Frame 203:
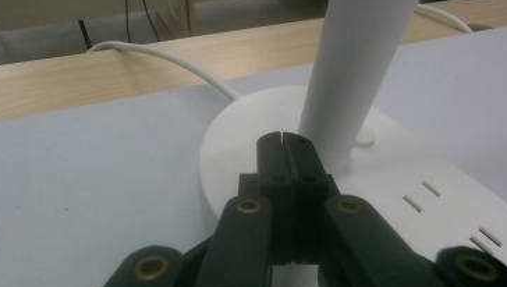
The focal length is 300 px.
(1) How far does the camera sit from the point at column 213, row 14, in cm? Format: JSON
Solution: {"estimate_cm": 162.1}
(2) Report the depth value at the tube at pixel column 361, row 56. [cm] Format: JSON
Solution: {"estimate_cm": 8.3}
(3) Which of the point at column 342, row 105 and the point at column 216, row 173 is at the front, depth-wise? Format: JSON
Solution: {"estimate": "point at column 342, row 105"}
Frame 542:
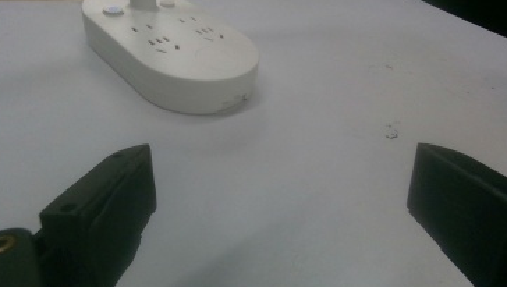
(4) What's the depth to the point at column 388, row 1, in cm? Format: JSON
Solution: {"estimate_cm": 53.3}
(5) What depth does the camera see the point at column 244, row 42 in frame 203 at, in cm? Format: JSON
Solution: {"estimate_cm": 28.9}
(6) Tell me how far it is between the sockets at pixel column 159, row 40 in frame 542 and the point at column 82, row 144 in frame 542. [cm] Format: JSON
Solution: {"estimate_cm": 9.7}
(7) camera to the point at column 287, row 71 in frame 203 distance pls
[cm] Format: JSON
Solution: {"estimate_cm": 22.4}
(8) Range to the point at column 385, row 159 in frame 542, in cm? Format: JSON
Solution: {"estimate_cm": 22.0}
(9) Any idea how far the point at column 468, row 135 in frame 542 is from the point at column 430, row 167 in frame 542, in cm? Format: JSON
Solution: {"estimate_cm": 23.2}
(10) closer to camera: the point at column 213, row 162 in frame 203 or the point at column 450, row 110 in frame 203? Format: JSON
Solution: {"estimate": "point at column 213, row 162 in frame 203"}
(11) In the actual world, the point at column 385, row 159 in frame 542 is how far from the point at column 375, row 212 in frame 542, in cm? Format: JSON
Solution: {"estimate_cm": 5.3}
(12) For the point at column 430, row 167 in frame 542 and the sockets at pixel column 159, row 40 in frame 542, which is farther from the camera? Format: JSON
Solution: {"estimate": "sockets at pixel column 159, row 40 in frame 542"}
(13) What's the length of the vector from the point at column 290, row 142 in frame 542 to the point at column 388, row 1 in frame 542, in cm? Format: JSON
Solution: {"estimate_cm": 45.8}
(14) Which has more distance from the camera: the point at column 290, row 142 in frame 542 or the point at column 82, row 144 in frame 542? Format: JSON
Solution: {"estimate": "point at column 290, row 142 in frame 542"}
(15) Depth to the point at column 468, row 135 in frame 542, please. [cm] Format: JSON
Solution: {"estimate_cm": 26.2}
